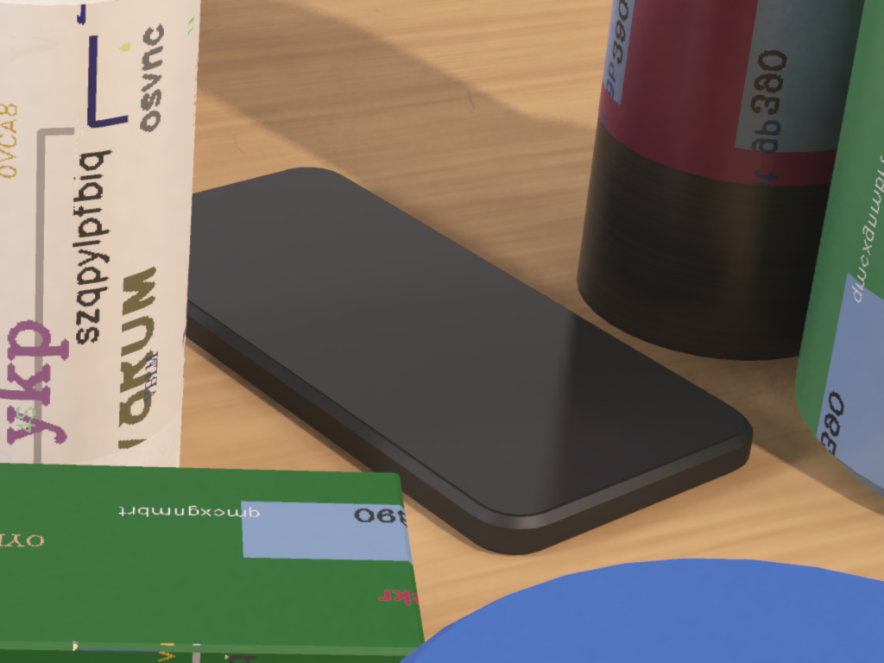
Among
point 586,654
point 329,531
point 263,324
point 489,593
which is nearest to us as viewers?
point 586,654

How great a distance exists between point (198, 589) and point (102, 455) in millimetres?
83

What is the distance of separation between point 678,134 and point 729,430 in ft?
0.207

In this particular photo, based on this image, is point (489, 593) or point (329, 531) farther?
point (489, 593)

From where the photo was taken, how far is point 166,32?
1.232 ft

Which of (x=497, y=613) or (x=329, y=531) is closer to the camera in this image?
(x=497, y=613)

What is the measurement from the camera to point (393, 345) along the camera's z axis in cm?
46.3

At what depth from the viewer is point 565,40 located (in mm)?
643

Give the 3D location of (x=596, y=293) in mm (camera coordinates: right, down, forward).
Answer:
(33, -8, 499)

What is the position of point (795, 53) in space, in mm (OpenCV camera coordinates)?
(69, -54, 456)

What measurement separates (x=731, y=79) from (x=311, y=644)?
0.608 ft

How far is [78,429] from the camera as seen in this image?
39.8 centimetres

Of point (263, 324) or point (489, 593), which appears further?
point (263, 324)

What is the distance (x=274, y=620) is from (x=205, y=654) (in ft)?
0.037

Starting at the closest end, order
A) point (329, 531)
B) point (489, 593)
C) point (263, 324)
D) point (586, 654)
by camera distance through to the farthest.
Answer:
point (586, 654) → point (329, 531) → point (489, 593) → point (263, 324)

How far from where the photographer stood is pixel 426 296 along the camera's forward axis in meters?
0.483

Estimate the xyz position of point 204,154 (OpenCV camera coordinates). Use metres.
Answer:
(-0.056, -0.042, 0.555)

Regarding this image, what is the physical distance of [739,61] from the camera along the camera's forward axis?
45.7cm

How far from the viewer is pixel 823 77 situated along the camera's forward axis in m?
0.460

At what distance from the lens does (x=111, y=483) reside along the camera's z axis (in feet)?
1.138

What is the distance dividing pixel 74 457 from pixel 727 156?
14.7cm

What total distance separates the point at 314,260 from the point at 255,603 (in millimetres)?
177

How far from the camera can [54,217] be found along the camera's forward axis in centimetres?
37.8
